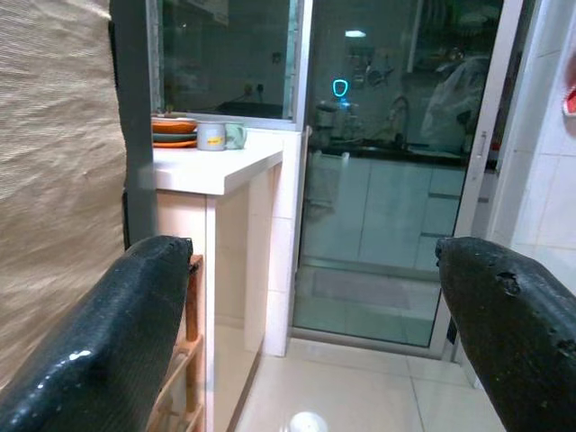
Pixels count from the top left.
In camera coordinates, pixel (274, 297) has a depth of 46 in.
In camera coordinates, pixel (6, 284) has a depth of 12 in.
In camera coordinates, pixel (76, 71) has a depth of 14 in.
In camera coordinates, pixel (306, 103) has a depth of 42 in.
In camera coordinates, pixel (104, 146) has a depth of 16 in.
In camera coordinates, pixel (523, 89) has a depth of 40 in.
